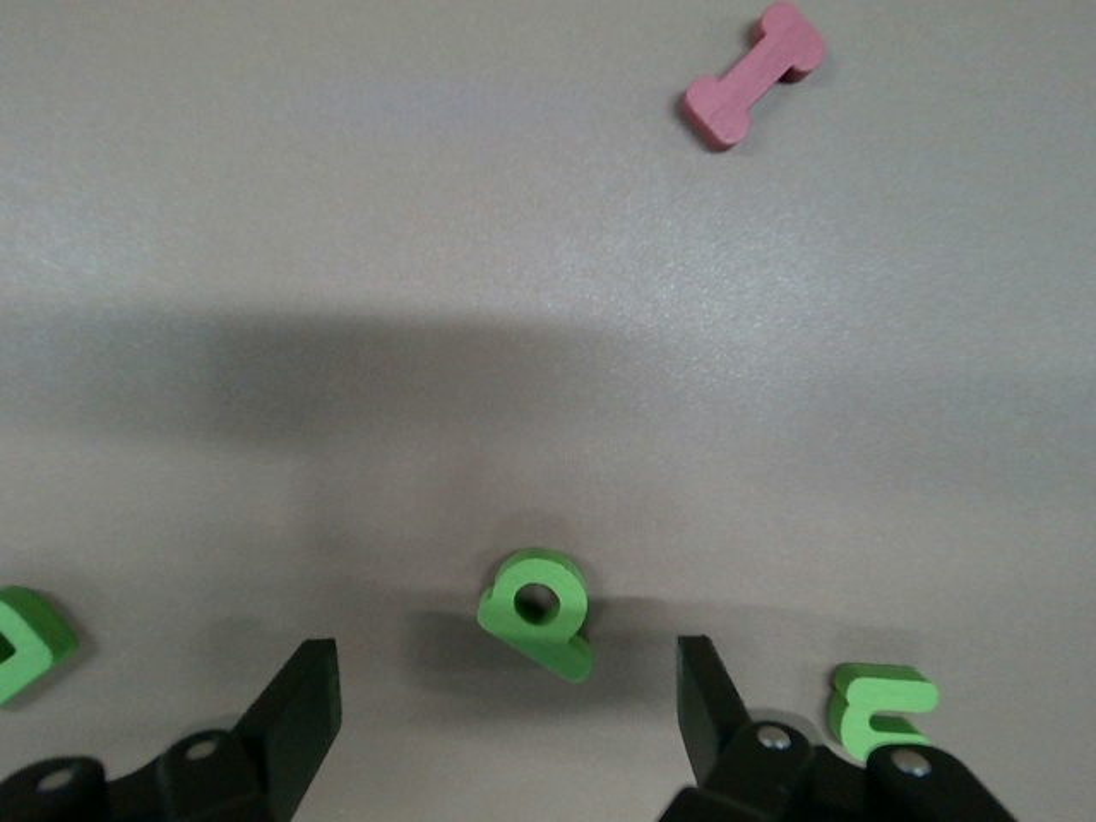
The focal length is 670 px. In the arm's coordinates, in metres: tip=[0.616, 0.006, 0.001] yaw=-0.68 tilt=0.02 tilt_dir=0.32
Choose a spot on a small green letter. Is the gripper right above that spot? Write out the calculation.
Small green letter: pixel (545, 637)
Where the gripper would land: (508, 643)
Gap right in the picture ≈ 0.010 m
Gap up in the picture ≈ 0.004 m
Picture right, in the arm's axes = (cos(yaw), sin(yaw)) = (cos(-0.68), sin(-0.68)) = (0.778, -0.629)
Picture up, in the arm's axes = (-sin(yaw), cos(yaw)) = (0.629, 0.778)
Move = gap right · picture right + gap up · picture up = 0.010 · (0.778, -0.629) + 0.004 · (0.629, 0.778) = (0.010, -0.003) m
New position = tip + move = (0.616, 0.006) + (0.010, -0.003) = (0.626, 0.003) m
Length of the move = √(0.010² + (-0.003)²) = 0.010 m
Lined up (within 0.02 m)? 0.010 < 0.02, so yes
